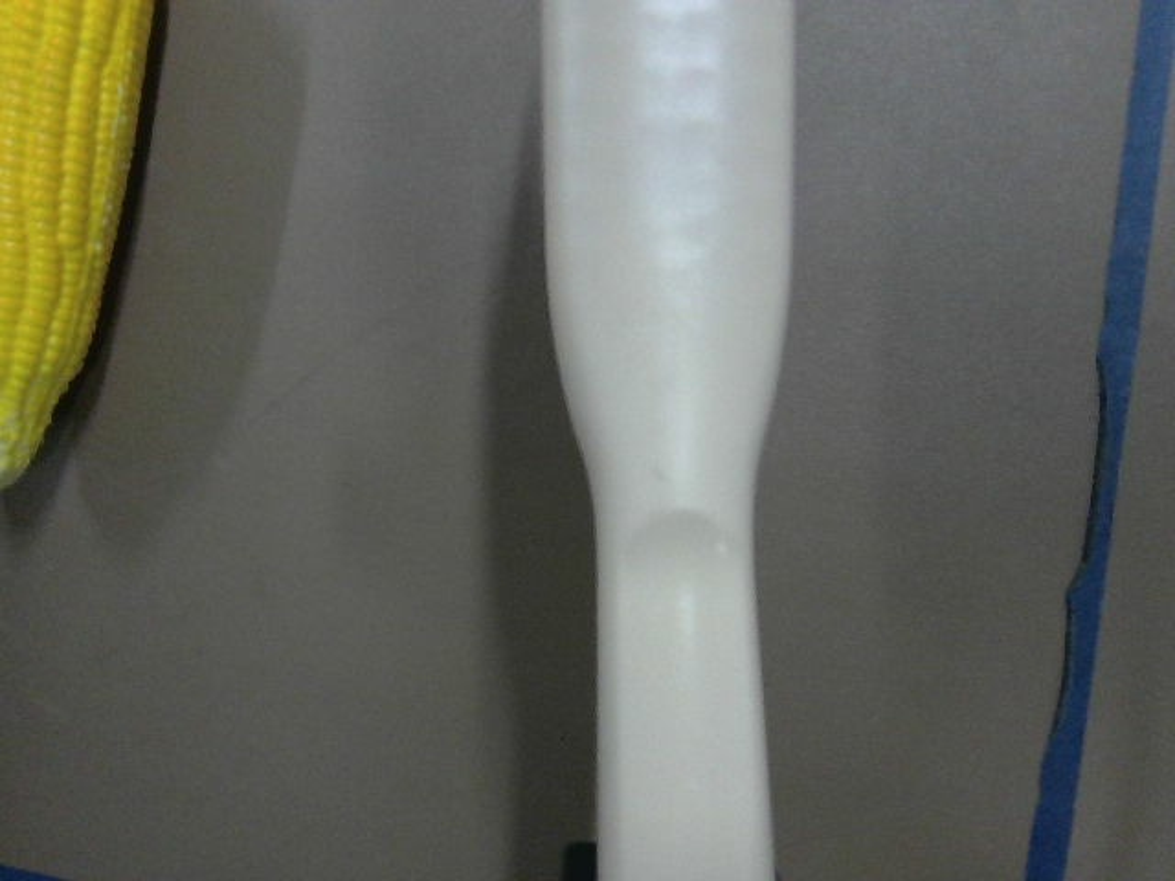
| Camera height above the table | 24.9 centimeters |
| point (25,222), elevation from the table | 3.7 centimeters |
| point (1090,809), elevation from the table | 0.0 centimeters |
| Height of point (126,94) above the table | 2.1 centimeters |
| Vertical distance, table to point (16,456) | 2.3 centimeters |
